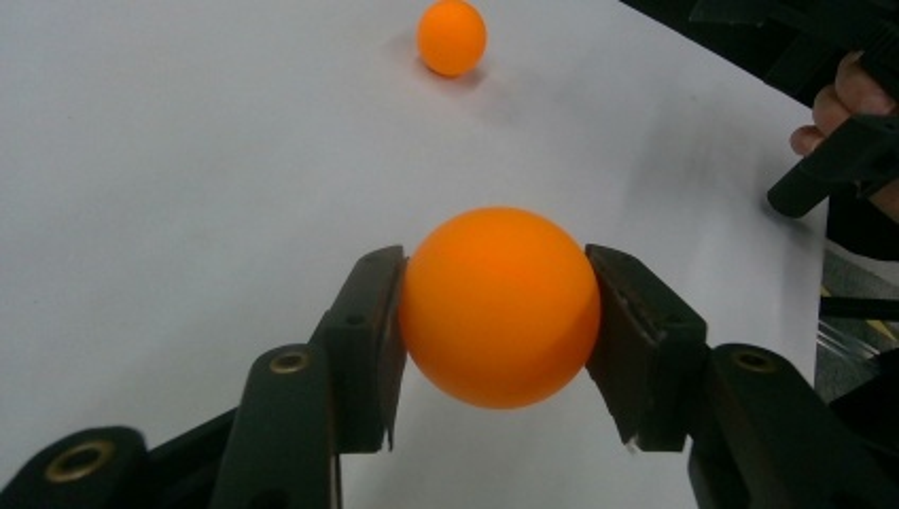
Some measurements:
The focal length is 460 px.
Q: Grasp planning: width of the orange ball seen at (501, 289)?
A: 34 millimetres
